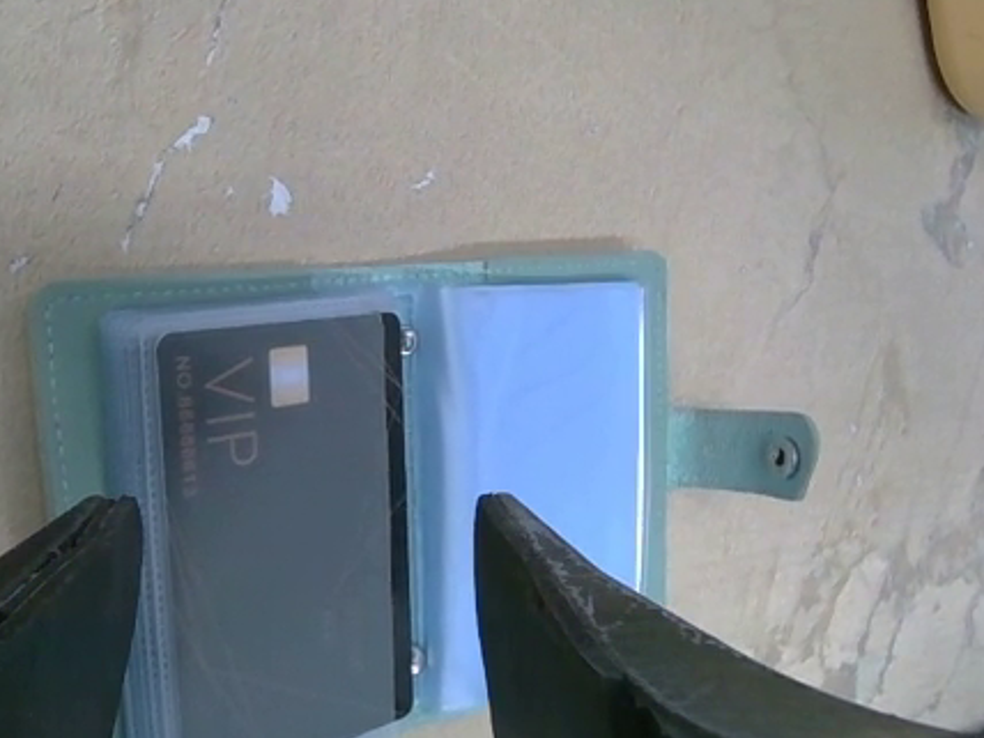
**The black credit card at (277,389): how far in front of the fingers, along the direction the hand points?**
4 cm

